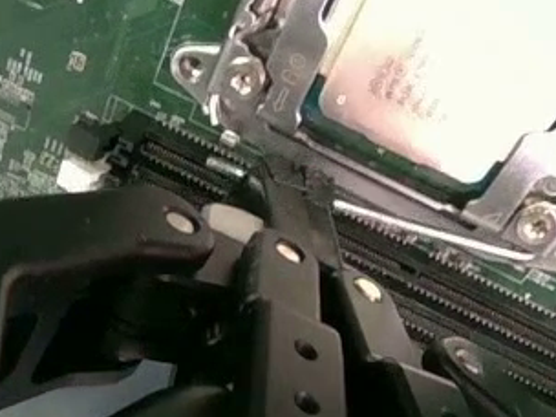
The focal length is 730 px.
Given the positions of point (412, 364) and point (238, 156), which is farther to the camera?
point (238, 156)

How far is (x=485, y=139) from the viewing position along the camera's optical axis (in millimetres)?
149

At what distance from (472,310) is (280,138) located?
2.44 inches

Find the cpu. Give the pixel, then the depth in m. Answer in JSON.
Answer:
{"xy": [472, 26], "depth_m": 0.139}

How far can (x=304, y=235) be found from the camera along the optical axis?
13.2cm

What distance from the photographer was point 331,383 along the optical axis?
88 mm

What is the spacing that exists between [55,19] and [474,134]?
95mm

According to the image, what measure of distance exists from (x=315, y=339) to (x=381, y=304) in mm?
30

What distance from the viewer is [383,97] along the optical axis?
14.8 cm

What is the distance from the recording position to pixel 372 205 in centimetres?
16.8

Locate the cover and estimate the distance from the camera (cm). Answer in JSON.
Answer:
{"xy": [306, 24], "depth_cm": 14.5}

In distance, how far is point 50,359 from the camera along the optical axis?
9.8 centimetres

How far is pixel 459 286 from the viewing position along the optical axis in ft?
0.563

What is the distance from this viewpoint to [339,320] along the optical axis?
0.380 ft

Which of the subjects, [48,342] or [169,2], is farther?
[169,2]

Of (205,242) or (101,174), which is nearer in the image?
(205,242)

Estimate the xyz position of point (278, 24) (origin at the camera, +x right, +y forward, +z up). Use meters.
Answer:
(0.000, 0.148, 0.037)

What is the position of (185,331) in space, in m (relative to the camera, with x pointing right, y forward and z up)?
(-0.014, 0.110, -0.019)

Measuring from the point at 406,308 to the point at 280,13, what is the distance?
0.077 meters
